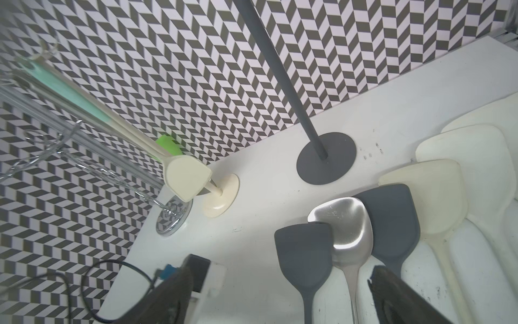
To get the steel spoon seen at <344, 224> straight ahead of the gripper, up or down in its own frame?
Down
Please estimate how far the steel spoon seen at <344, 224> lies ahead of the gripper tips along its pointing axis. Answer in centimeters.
15.2 cm
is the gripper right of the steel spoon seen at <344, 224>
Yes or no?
No
